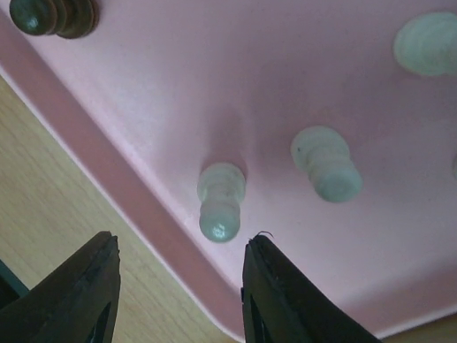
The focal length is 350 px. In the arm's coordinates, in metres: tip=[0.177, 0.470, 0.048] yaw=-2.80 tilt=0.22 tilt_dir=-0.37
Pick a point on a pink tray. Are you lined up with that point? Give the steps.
Pink tray: at (239, 41)
Spot straight below the gripper: (198, 203)
Offset right in the image ≈ 0.011 m
Offset up in the image ≈ 0.055 m
Image right, in the arm's axes = (cos(yaw), sin(yaw)) = (cos(-2.80), sin(-2.80)) = (-0.942, -0.335)
Image up, in the arm's axes = (-sin(yaw), cos(yaw)) = (0.335, -0.942)
Move = offset right × image right + offset up × image up = 0.011 × (-0.942, -0.335) + 0.055 × (0.335, -0.942) = (0.008, -0.055) m
New position = tip + move = (0.177, 0.470) + (0.008, -0.055) = (0.185, 0.415) m
Distance to move = √(0.008² + (-0.055)²) = 0.056 m
Lined up (within 0.02 m)? 0.056 ≥ 0.02, so no
